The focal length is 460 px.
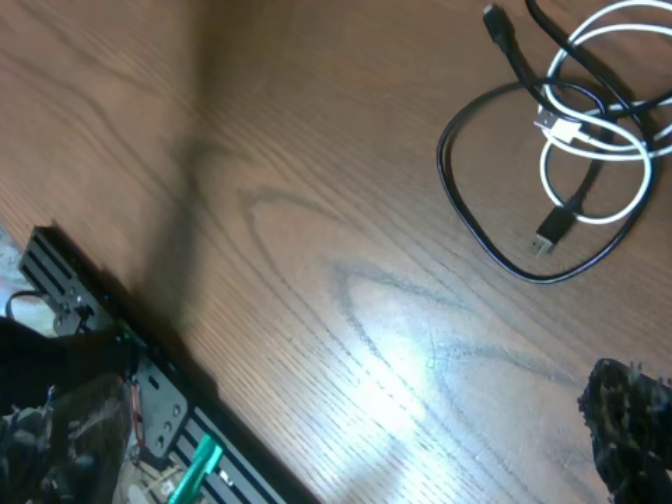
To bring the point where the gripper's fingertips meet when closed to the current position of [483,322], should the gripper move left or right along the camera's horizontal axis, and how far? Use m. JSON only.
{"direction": "right", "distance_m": 0.098}

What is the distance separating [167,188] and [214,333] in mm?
152

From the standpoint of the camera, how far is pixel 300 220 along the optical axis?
0.373 meters

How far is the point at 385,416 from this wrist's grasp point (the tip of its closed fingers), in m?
0.259

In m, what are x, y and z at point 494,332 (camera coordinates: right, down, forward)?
(0.106, 0.053, 0.300)

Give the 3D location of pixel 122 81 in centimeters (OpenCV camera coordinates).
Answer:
(-22.6, -18.1, 48.3)

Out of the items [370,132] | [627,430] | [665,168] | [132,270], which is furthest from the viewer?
[132,270]

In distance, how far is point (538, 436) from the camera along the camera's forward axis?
0.286m

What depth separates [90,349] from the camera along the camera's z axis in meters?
0.395

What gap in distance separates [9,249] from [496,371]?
985 mm

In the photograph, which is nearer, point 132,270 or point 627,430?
point 627,430

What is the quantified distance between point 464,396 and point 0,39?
71.5 centimetres

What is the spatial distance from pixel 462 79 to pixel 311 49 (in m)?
0.131

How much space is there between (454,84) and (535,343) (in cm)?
18.3

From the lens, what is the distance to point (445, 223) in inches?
12.44

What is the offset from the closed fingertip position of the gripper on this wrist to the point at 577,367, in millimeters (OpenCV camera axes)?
(147, 37, 181)

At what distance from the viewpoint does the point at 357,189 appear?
349 mm

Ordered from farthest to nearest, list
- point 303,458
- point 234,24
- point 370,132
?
point 234,24, point 303,458, point 370,132

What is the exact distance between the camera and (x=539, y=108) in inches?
11.24

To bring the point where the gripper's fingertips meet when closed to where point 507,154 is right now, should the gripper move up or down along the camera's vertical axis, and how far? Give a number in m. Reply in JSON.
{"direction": "up", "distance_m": 0.099}

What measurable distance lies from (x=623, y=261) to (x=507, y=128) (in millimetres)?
109

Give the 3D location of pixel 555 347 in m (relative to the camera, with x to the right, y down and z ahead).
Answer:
(0.138, 0.060, 0.282)

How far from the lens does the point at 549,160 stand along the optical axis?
0.934 feet

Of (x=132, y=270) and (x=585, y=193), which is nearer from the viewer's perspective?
(x=585, y=193)

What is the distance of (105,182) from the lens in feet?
1.620

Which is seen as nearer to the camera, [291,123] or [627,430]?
[627,430]

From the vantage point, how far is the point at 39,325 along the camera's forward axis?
20.65 inches
